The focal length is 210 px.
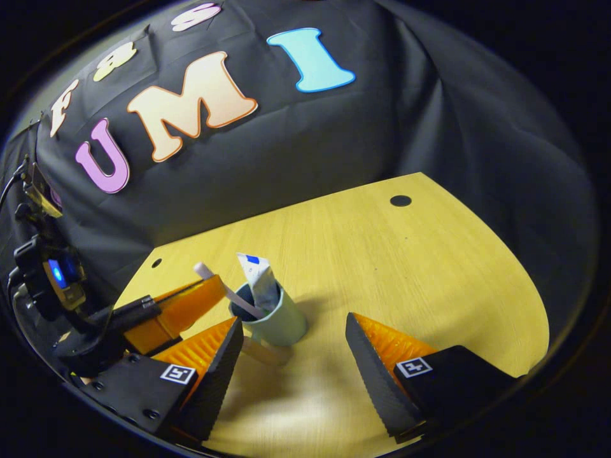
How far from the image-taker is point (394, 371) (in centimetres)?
6.6

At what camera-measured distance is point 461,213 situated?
32.1cm

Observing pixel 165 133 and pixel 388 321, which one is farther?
pixel 165 133

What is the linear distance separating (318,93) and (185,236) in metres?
0.691

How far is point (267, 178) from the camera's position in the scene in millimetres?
570

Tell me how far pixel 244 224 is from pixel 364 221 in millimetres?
348

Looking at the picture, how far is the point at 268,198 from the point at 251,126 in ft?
0.822

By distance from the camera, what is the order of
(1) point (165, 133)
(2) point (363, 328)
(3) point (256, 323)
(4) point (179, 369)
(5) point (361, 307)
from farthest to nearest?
(1) point (165, 133)
(5) point (361, 307)
(3) point (256, 323)
(2) point (363, 328)
(4) point (179, 369)

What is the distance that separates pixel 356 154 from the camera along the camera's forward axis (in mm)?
540

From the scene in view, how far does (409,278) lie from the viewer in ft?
0.820

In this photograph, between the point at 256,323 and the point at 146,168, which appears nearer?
the point at 256,323

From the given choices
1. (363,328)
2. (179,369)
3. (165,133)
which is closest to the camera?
(179,369)

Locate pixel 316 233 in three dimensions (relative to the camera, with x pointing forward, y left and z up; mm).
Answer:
(428, -22, -10)

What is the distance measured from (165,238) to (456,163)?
3.555ft

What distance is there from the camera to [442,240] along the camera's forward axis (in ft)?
0.943

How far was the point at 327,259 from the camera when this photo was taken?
344 mm

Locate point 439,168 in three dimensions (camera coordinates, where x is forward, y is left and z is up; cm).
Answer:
(52.3, -43.1, 21.9)

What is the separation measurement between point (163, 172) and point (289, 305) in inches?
24.24

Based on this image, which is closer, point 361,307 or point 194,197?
point 361,307

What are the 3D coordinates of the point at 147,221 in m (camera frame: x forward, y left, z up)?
(0.596, 0.590, 0.039)

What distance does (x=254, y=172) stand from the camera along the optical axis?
0.557 meters

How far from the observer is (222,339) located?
0.103 meters

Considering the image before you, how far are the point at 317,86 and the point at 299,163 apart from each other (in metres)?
0.269
